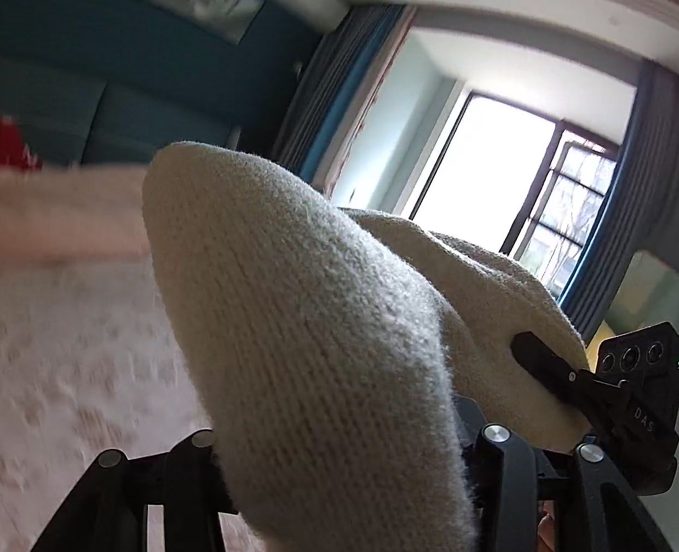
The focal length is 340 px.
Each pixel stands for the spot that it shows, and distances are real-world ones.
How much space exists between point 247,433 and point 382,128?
2554 mm

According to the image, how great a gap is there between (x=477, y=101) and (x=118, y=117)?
107.72 inches

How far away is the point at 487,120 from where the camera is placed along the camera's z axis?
8.078ft

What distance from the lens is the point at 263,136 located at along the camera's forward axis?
2379 millimetres

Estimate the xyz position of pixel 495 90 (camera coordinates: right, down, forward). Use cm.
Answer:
(126.1, -153.2, 226.0)

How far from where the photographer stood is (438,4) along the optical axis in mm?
1676

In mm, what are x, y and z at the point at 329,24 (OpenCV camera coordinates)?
(-90, -1986, 2130)

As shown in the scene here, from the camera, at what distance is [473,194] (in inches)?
101.39

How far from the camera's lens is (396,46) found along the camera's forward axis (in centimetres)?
192.8

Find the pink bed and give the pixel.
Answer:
(21, 367)

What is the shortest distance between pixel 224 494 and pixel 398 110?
8.749 ft

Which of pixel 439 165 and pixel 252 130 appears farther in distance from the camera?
pixel 439 165

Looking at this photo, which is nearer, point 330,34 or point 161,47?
point 161,47

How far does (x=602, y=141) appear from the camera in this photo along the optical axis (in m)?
1.840

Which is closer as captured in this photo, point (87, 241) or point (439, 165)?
point (87, 241)

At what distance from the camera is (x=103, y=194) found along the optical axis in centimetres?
114.1

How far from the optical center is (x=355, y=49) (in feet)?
6.584

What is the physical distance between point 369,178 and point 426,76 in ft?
3.258
